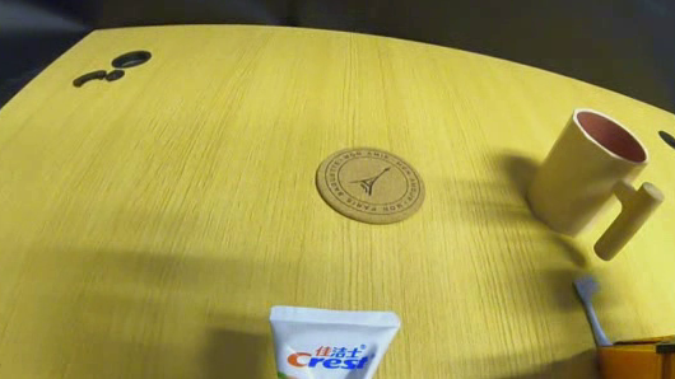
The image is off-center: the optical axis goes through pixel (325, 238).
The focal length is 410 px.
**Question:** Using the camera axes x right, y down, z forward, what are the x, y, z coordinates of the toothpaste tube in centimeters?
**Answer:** (0.1, 3.9, 13.6)

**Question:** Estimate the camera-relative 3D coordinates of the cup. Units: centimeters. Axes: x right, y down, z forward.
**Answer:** (20.7, -7.2, 26.0)

